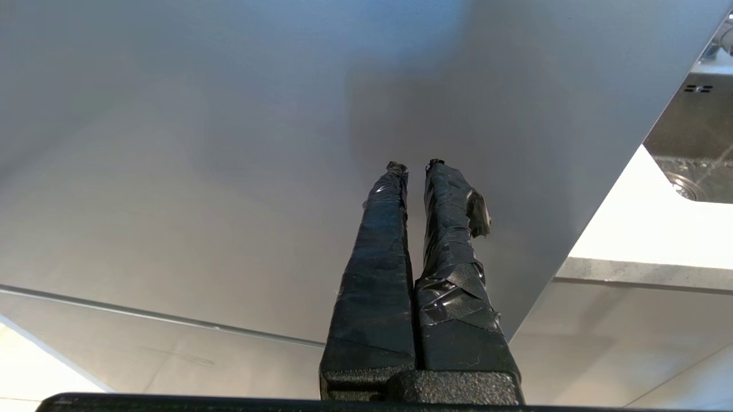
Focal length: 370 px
Q1. What's the range from the camera to the spot at (109, 96)?
(A) 185 mm
(B) 387 mm
(C) 812 mm
(D) 88 mm
A1. (A) 185 mm

Q2. What's the range from the camera to the spot at (673, 278)?
(A) 1777 mm
(B) 400 mm
(C) 844 mm
A2. (B) 400 mm

Q3. What's the range from the camera to the spot at (543, 348)?
(A) 975 mm
(B) 567 mm
A3. (B) 567 mm

Q4. What's the range from the camera to the spot at (101, 246)?
(A) 287 mm
(B) 192 mm
(C) 431 mm
A4. (A) 287 mm

